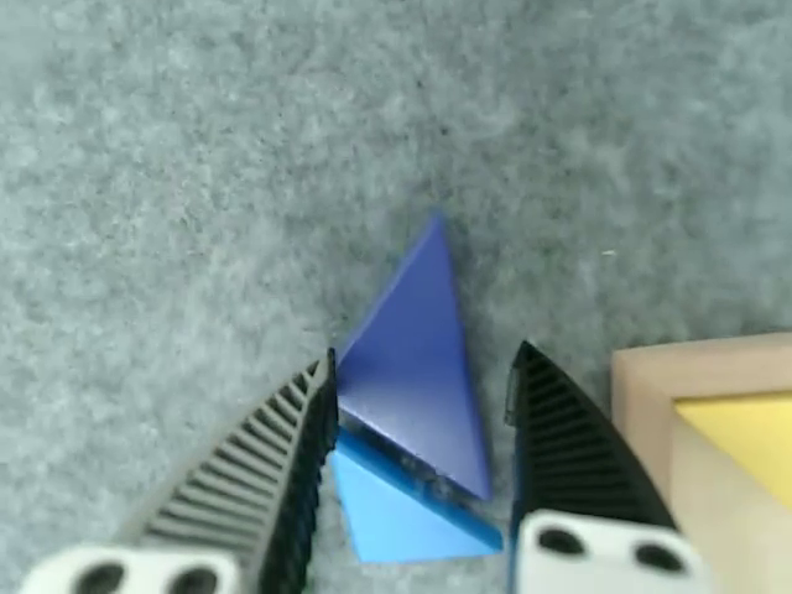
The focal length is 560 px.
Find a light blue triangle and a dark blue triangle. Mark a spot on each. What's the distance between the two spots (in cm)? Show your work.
Light blue triangle: at (396, 512), depth ≈ 12.6 cm
Dark blue triangle: at (415, 373), depth ≈ 11.8 cm
Gap in the image plane ≈ 3.3 cm
Depth gap = 12.6 - 11.8 = 0.8 cm
Distance = sqrt(gap in the image plane^2 + depth gap^2) = sqrt(3.3^2 + 0.8^2) = 3.4 cm
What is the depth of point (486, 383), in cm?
13.1
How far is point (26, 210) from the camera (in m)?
0.126
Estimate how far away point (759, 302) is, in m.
0.127
